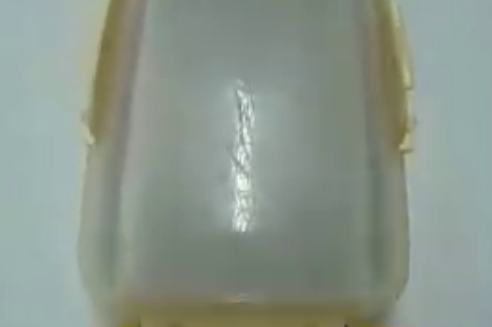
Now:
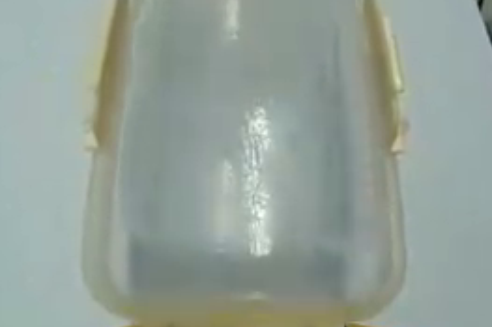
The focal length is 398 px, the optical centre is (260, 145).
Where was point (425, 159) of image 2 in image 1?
out of view
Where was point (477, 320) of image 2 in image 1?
out of view
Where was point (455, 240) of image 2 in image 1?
out of view
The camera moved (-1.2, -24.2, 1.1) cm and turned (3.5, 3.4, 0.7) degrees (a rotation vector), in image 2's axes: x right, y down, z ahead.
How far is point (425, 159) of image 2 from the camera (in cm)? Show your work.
Match in image 1: out of view, so can't triangulate
Depth ≈ 22.9 cm
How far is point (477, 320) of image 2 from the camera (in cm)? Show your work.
Match in image 1: out of view, so can't triangulate
Depth ≈ 19.5 cm
